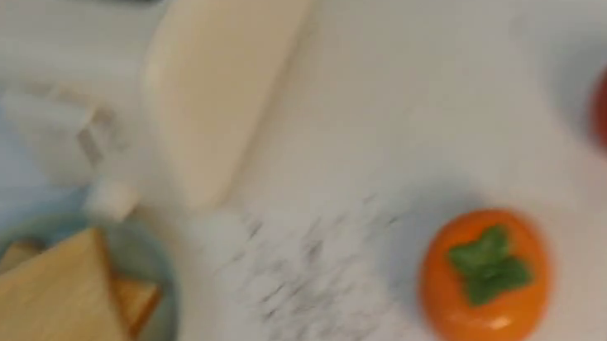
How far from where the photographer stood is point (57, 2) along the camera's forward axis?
1.417ft

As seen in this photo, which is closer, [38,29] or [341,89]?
[38,29]

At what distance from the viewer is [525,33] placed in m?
0.560

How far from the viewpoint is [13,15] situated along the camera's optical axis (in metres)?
0.437

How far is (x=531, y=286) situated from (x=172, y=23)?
0.816 ft

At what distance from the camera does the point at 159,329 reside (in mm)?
504

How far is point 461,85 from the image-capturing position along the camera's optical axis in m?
0.552

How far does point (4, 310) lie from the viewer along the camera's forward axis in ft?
1.682

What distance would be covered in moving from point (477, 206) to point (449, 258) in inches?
3.04

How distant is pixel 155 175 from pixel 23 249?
0.116 metres

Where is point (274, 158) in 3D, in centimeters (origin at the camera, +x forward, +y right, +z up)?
(55.9, -2.2, 0.9)

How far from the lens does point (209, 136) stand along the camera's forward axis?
495 mm

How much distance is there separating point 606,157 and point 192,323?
303mm

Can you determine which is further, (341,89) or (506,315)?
(341,89)

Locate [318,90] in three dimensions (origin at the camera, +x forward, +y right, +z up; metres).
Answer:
(0.577, 0.012, 0.062)

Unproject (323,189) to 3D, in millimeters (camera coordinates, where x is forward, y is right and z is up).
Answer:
(539, 15, -14)

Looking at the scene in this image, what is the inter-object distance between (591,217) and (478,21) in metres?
0.180

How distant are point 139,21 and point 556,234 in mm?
294

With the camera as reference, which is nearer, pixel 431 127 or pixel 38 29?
pixel 38 29

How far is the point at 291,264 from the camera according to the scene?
51.7 cm

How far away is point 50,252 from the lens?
52.0cm
